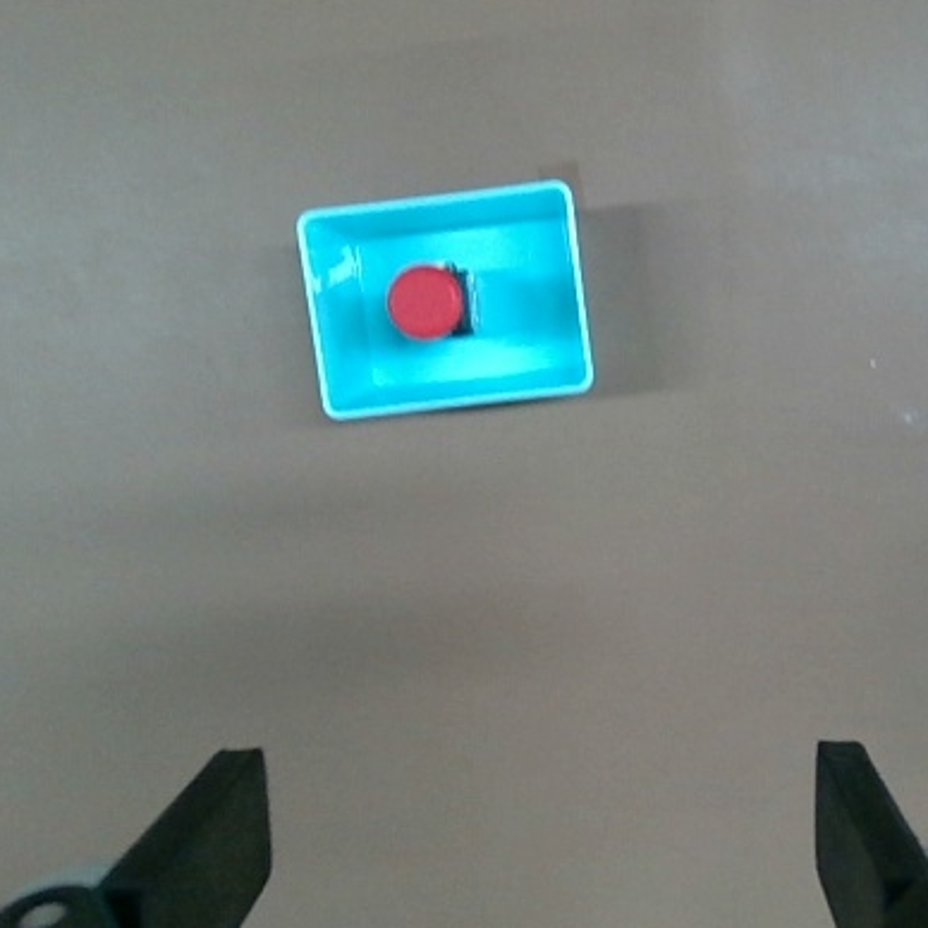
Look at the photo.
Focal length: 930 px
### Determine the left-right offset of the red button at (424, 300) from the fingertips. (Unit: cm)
Around 8.3 centimeters left.

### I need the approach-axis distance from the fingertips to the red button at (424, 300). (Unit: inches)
About 12.6 inches along the axis.

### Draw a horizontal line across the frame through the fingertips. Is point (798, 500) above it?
Yes.

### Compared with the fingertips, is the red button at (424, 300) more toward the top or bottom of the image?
The red button at (424, 300) is nearer the top of the image than the fingertips.

